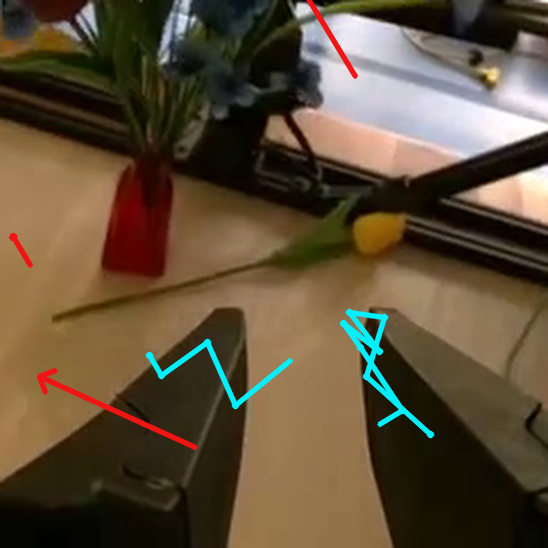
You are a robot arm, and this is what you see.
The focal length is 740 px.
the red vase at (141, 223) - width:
1.7in
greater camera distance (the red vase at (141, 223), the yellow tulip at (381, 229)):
The yellow tulip
